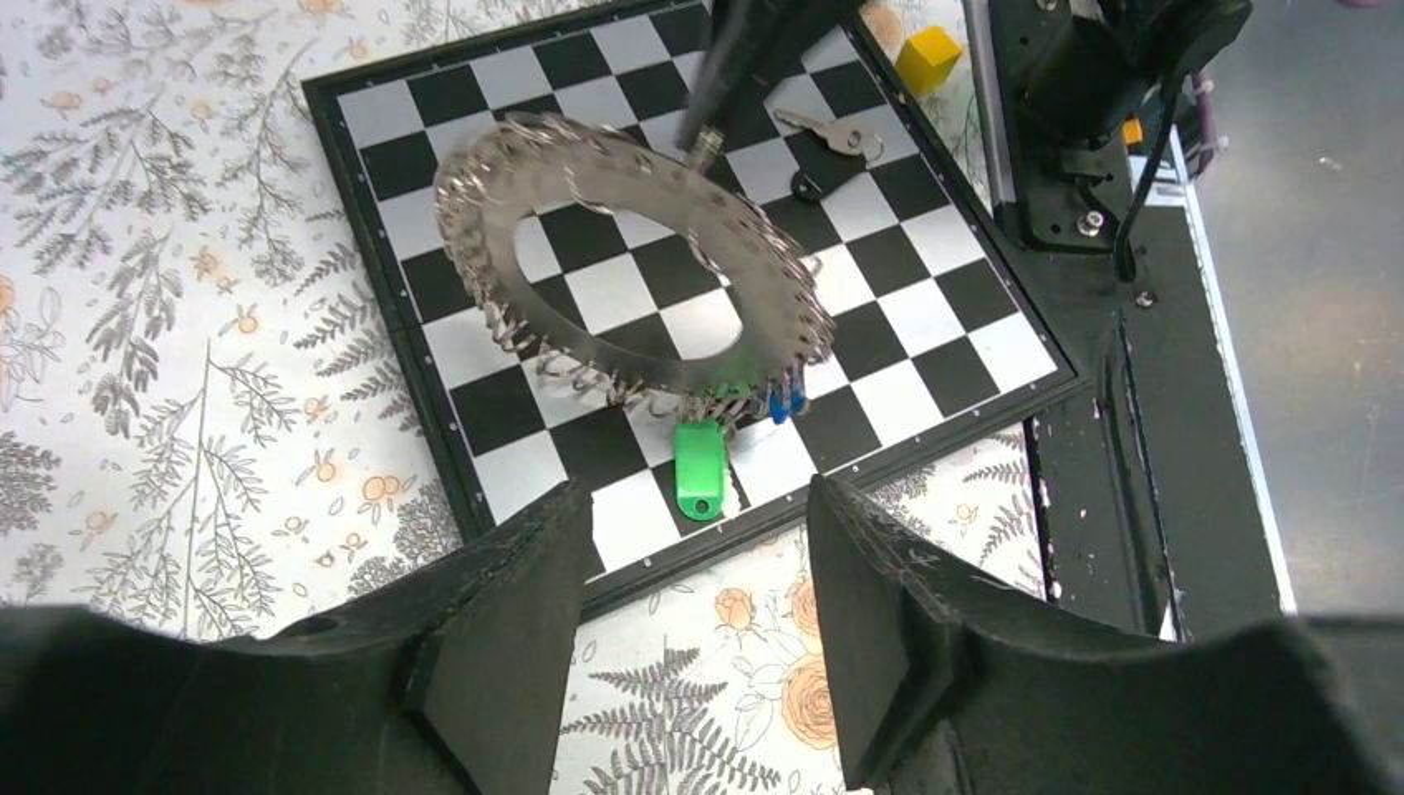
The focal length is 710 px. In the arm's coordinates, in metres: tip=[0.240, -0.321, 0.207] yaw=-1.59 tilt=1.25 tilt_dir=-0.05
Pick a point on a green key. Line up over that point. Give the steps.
Green key: pixel (699, 446)
Going straight down, the gripper lands at: (662, 599)
Offset right in the image ≈ 0.014 m
Offset up in the image ≈ 0.063 m
Image right, in the arm's axes = (cos(yaw), sin(yaw)) = (cos(-1.59), sin(-1.59)) = (-0.019, -1.000)
Image up, in the arm's axes = (-sin(yaw), cos(yaw)) = (1.000, -0.019)
Move = offset right * image right + offset up * image up = 0.014 * (-0.019, -1.000) + 0.063 * (1.000, -0.019) = (0.063, -0.015) m
Target = tip + move = (0.240, -0.321) + (0.063, -0.015) = (0.303, -0.336) m
Distance to move = sqrt(0.063^2 + (-0.015)^2) = 0.065 m
Lined up before the move (within 0.02 m)? 0.065 >= 0.02, so no
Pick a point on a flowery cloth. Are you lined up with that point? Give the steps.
Flowery cloth: pixel (221, 492)
Going straight down, the gripper lands at: (662, 599)
Offset right in the image ≈ -0.203 m
Offset up in the image ≈ 0.044 m
Image right, in the arm's axes = (cos(yaw), sin(yaw)) = (cos(-1.59), sin(-1.59)) = (-0.019, -1.000)
Image up, in the arm's axes = (-sin(yaw), cos(yaw)) = (1.000, -0.019)
Move = offset right * image right + offset up * image up = -0.203 * (-0.019, -1.000) + 0.044 * (1.000, -0.019) = (0.048, 0.202) m
Target = tip + move = (0.240, -0.321) + (0.048, 0.202) = (0.288, -0.119) m
Distance to move = sqrt(0.048^2 + 0.202^2) = 0.208 m
Lined up (within 0.02 m)? 0.208 >= 0.02, so no
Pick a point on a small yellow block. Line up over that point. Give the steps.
Small yellow block: pixel (927, 57)
Going straight down, the gripper lands at: (662, 599)
Offset right in the image ≈ 0.150 m
Offset up in the image ≈ 0.311 m
Image right, in the arm's axes = (cos(yaw), sin(yaw)) = (cos(-1.59), sin(-1.59)) = (-0.019, -1.000)
Image up, in the arm's axes = (-sin(yaw), cos(yaw)) = (1.000, -0.019)
Move = offset right * image right + offset up * image up = 0.150 * (-0.019, -1.000) + 0.311 * (1.000, -0.019) = (0.308, -0.156) m
Target = tip + move = (0.240, -0.321) + (0.308, -0.156) = (0.548, -0.477) m
Distance to move = sqrt(0.308^2 + (-0.156)^2) = 0.345 m
Lined up before the move (within 0.02 m)? 0.345 >= 0.02, so no
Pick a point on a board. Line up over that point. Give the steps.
Board: pixel (942, 368)
Going straight down, the gripper lands at: (662, 599)
Offset right in the image ≈ 0.139 m
Offset up in the image ≈ 0.113 m
Image right, in the arm's axes = (cos(yaw), sin(yaw)) = (cos(-1.59), sin(-1.59)) = (-0.019, -1.000)
Image up, in the arm's axes = (-sin(yaw), cos(yaw)) = (1.000, -0.019)
Move = offset right * image right + offset up * image up = 0.139 * (-0.019, -1.000) + 0.113 * (1.000, -0.019) = (0.110, -0.141) m
Target = tip + move = (0.240, -0.321) + (0.110, -0.141) = (0.350, -0.462) m
Distance to move = sqrt(0.110^2 + (-0.141)^2) = 0.179 m
Lined up before the move (within 0.02 m)? 0.179 >= 0.02, so no
